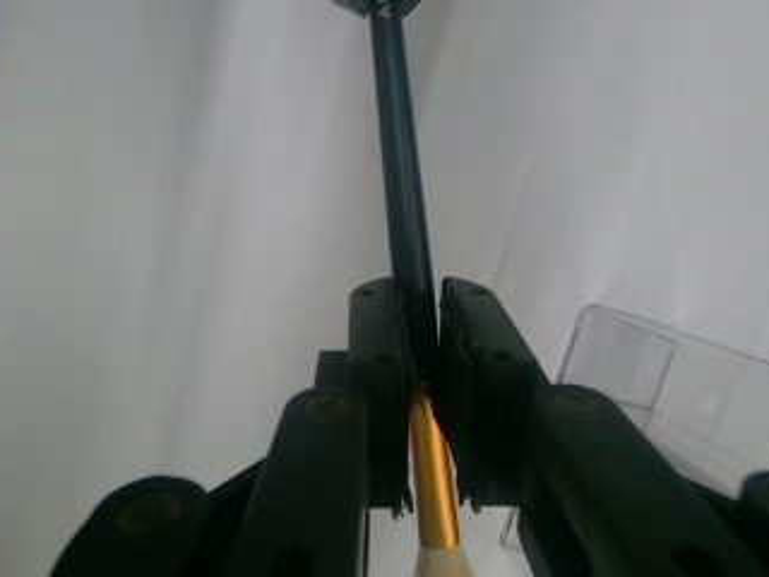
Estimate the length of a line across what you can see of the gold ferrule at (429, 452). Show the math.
Actual span ≈ 2.9 cm
Endpoints: (422, 385), (440, 547)
Apparent span = √((440 - 422)² + (547 - 385)²) = 163 px
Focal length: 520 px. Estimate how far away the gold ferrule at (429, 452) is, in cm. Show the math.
Distance from the camera = focal length × actual span / apparent span = 520 × 2.9 / 163 = 9.3 cm
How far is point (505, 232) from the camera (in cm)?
22.2
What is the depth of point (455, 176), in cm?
21.2
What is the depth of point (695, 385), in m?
0.258
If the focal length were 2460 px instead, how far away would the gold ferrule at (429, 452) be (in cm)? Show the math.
Distance from the camera = focal length × actual span / apparent span = 2460 × 2.9 / 163 = 43.8 cm
